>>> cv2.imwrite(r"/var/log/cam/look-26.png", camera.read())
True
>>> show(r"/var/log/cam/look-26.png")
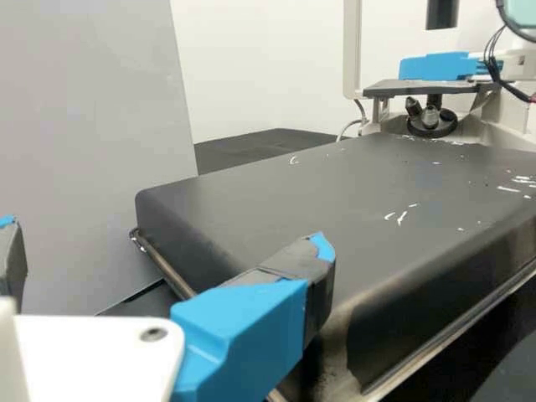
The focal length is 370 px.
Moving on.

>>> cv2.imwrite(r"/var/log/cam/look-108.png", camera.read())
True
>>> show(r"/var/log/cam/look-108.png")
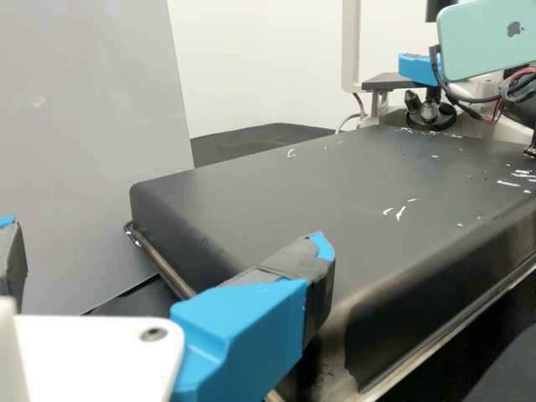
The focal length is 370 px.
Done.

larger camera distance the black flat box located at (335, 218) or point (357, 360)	the black flat box located at (335, 218)
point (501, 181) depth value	30 cm
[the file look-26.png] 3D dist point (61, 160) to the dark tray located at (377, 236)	29 cm
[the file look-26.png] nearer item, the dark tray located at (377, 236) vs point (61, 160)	the dark tray located at (377, 236)
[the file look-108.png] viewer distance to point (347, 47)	73 cm
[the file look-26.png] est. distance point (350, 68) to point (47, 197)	59 cm
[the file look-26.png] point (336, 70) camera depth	131 cm
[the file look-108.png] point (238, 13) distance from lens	136 cm
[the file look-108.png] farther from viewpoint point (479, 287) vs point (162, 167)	point (162, 167)
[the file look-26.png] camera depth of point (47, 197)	35 cm
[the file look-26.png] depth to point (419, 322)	21 cm
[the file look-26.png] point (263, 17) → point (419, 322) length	143 cm
